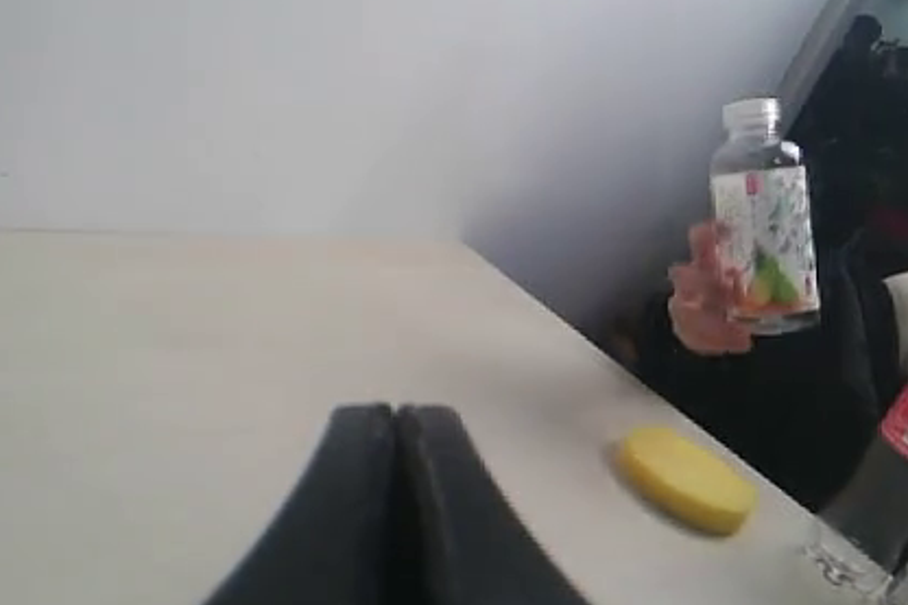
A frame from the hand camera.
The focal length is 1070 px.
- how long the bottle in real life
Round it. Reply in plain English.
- Estimated 0.17 m.
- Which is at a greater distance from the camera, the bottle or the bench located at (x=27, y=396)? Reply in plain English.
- That would be the bottle.
